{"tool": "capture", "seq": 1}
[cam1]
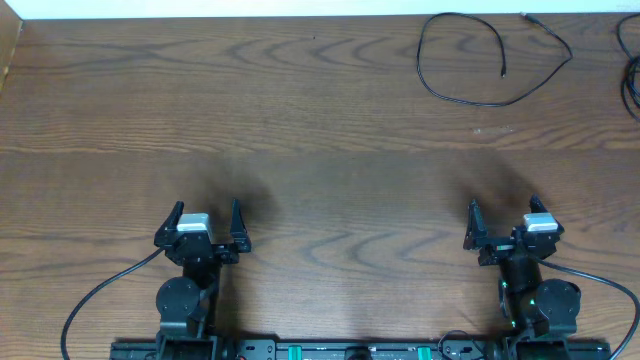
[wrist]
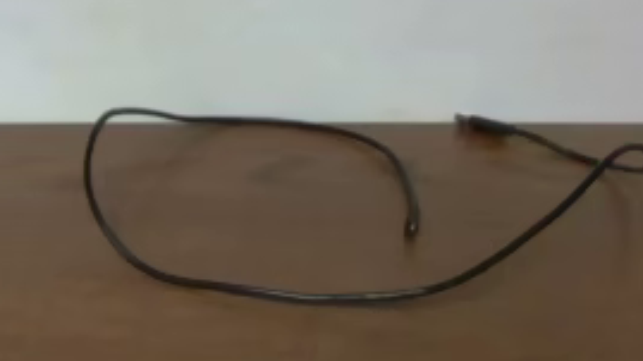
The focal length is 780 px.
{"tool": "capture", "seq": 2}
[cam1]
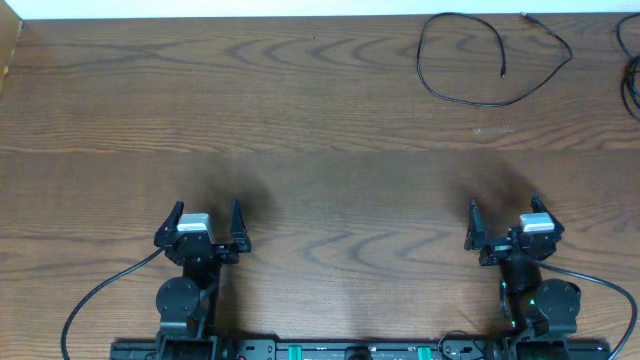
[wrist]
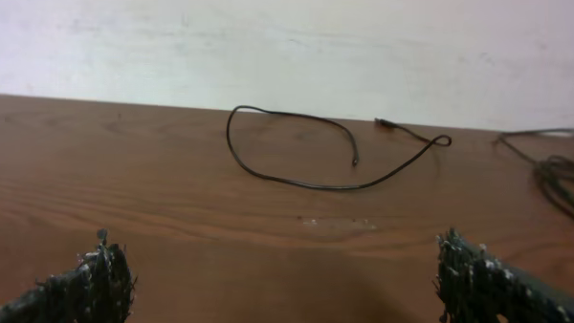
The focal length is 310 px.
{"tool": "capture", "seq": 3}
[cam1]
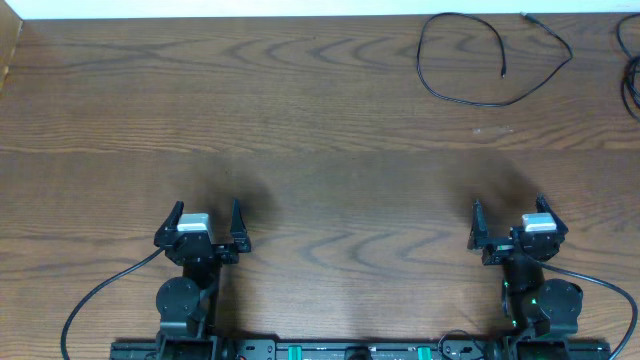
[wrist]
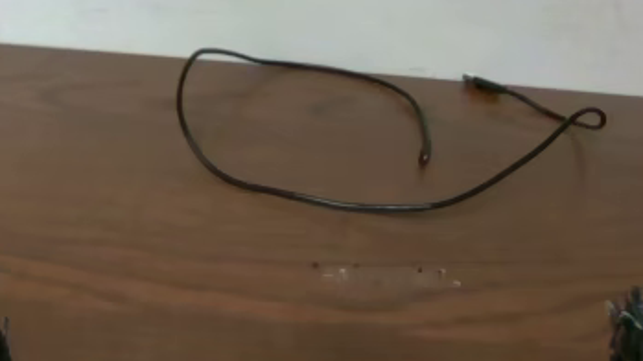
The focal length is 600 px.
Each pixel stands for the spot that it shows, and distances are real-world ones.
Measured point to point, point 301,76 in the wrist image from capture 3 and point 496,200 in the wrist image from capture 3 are 9 inches apart.
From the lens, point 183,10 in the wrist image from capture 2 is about 21 inches away.
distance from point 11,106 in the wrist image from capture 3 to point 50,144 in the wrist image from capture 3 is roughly 3 inches
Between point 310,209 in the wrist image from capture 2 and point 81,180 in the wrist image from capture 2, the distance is 12 inches.
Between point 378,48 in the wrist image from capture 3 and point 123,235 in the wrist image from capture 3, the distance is 13 inches.
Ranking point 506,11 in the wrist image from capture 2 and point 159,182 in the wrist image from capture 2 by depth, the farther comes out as point 506,11 in the wrist image from capture 2.
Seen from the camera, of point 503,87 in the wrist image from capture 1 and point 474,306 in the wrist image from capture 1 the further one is point 503,87 in the wrist image from capture 1.
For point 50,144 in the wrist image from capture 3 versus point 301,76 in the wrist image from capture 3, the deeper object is point 301,76 in the wrist image from capture 3.
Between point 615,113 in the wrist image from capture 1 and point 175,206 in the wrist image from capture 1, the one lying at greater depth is point 615,113 in the wrist image from capture 1.
